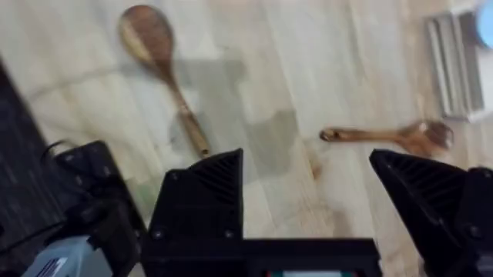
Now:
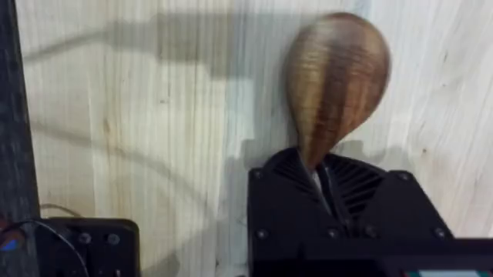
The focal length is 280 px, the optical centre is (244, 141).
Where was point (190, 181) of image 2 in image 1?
[120, 114]
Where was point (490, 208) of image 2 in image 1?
[275, 73]
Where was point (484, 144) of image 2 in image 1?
[255, 44]
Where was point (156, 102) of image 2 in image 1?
[86, 80]
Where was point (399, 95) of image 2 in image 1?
[201, 35]
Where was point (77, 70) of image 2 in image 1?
[42, 79]
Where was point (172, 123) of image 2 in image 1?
[98, 88]
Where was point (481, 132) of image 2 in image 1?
[250, 39]
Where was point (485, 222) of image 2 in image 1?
[277, 82]
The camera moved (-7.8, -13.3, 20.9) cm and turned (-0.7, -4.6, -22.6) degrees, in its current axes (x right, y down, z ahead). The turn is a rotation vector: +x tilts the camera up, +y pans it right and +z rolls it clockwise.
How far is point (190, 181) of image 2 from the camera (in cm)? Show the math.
In image 1: (120, 114)
Lens distortion: small
Corrected for the turn = (120, 114) rotated by (0.7, 4.6, 22.6) degrees = (165, 71)
Parallax in y = 71 - 181 = -110 px
Pixels from centre = 71 - 141 = -70 px
Depth = (focal length * move down - pixels from centre * move ahead) / parallax = (280 * (-13.3) - (-70) * 20.9) / (-110) = (-3724 - (-1463)) / (-110) = -2261 / (-110) = 20.6 cm
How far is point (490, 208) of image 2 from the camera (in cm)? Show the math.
In image 1: (275, 73)
Lens distortion: small
Corrected for the turn = (275, 73) rotated by (0.7, 4.6, 22.6) degrees = (323, 90)
Parallax in x = 323 - 490 = -167 px
Pixels from centre = 323 - 244 = 79 px
Depth = (focal length * move right - pixels from centre * move ahead) / parallax = (280 * (-7.8) - 79 * 20.9) / (-167) = (-2184 - 1651.1) / (-167) = -3835.1 / (-167) = 23.0 cm
